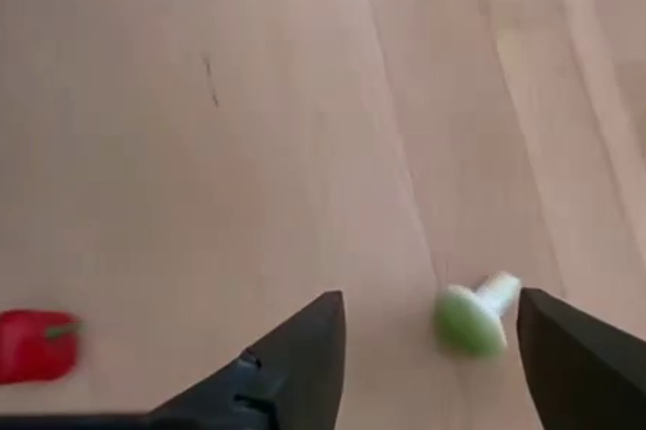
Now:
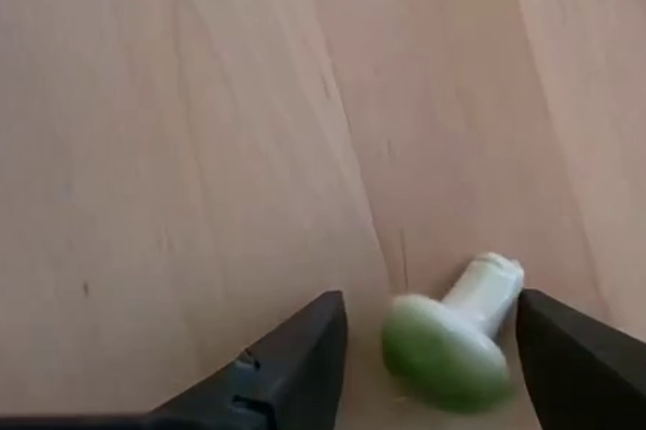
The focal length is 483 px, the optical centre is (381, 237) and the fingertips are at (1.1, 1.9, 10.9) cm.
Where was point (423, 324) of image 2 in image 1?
[460, 303]
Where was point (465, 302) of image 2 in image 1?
[487, 294]
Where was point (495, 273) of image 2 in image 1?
[500, 278]
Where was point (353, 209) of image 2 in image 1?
[416, 238]
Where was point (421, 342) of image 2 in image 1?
[458, 313]
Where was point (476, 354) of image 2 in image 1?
[491, 324]
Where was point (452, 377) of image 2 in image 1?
[473, 334]
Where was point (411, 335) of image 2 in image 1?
[449, 308]
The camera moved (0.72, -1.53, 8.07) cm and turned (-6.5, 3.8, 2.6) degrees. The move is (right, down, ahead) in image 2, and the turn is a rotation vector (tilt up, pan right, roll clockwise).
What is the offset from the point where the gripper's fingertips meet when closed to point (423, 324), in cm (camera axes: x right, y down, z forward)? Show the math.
Same point in image 1: (460, 303)
Lens distortion: small
Corrected for the turn = (460, 303) rotated by (6.5, -3.8, -2.6) degrees = (428, 245)
Parallax in y = 245 - 324 = -79 px
Pixels from centre = 245 - 237 = 8 px
Depth = (focal length * move down - pixels from centre * move ahead) / parallax = (483 * (-1.53) - 8 * 8.07) / (-79) = (-738.99 - 64.56) / (-79) = -803.55 / (-79) = 10.2 cm
Right of the camera = (x - centre x) * depth / focal length = (423 - 381) * 10.2 / 483 = 0.9 cm
Down from the camera = (y - centre y) * depth / focal length = (324 - 237) * 10.2 / 483 = 1.8 cm
From the fingertips = (right, down, depth) - fingertips = (0.9, 1.8, 10.2) - (1.1, 1.9, 10.9) = (-0.2, -0.1, -0.7) cm
Would closing now pinch that exact spot? yes
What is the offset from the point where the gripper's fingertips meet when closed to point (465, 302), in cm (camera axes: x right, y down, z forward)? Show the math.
Same point in image 1: (487, 294)
Lens distortion: small
Corrected for the turn = (487, 294) rotated by (6.5, -3.8, -2.6) degrees = (454, 235)
Parallax in y = 235 - 302 = -67 px
Pixels from centre = 235 - 237 = -2 px
Depth = (focal length * move down - pixels from centre * move ahead) / parallax = (483 * (-1.53) - (-2) * 8.07) / (-67) = (-738.99 - (-16.14)) / (-67) = -722.85 / (-67) = 10.8 cm
Right of the camera = (x - centre x) * depth / focal length = (465 - 381) * 10.8 / 483 = 1.9 cm
Down from the camera = (y - centre y) * depth / focal length = (302 - 237) * 10.8 / 483 = 1.5 cm
From the fingertips = (right, down, depth) - fingertips = (1.9, 1.5, 10.8) - (1.1, 1.9, 10.9) = (0.8, -0.4, -0.1) cm
Would closing now pinch that exact spot? yes
